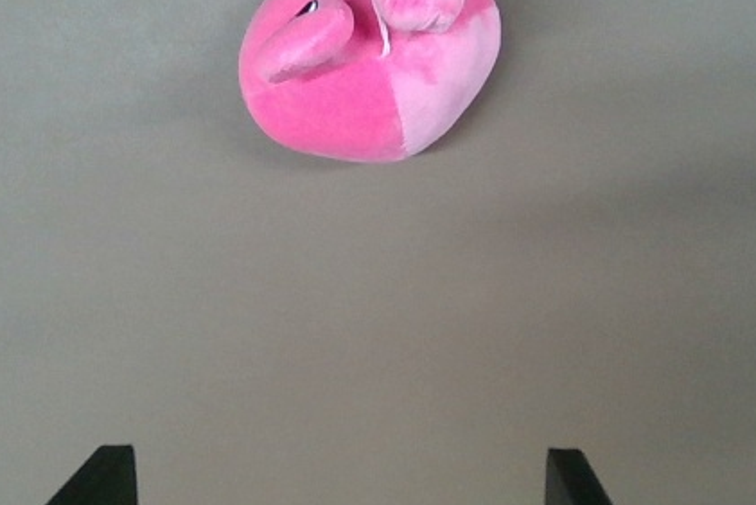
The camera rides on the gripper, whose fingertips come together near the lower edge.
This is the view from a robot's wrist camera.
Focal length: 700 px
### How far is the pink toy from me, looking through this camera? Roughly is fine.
16 in.

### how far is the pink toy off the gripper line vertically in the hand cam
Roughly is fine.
Up by 5 in.

